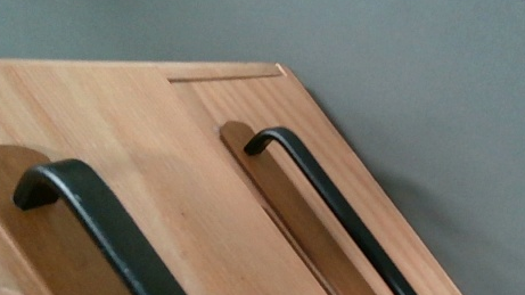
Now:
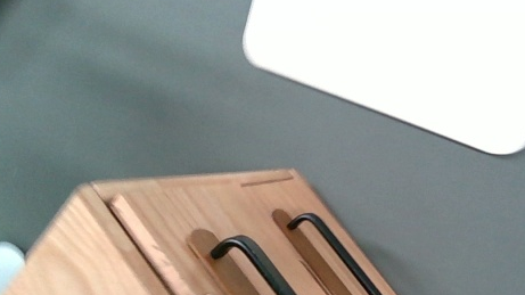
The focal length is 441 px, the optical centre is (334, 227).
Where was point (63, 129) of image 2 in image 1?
[8, 10]
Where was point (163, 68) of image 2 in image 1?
out of view
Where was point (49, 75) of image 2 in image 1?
out of view
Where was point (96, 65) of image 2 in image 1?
out of view
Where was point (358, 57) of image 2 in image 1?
out of view
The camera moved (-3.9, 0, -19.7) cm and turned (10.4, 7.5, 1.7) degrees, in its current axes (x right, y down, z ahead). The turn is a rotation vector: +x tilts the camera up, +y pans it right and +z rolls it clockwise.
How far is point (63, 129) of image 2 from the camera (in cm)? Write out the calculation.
In image 1: (8, 10)
Lens distortion: small
Corrected for the turn = (8, 10) rotated by (-10.4, -7.5, -1.7) degrees = (-68, 95)
Disparity in x = -68 − 63 = -131 px
Pixels from centre = -68 − 334 = -402 px
Depth = (focal length × move right − pixels from centre × move ahead) ÷ disparity = (441 × (-3.9) − (-402) × (-19.7)) ÷ (-131) = (-1719.9 − 7919.4) ÷ (-131) = -9639.3 ÷ (-131) = 73.6 cm
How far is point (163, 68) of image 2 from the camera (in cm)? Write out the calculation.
In image 1: out of view, so can't triangulate
Depth ≈ 65.0 cm
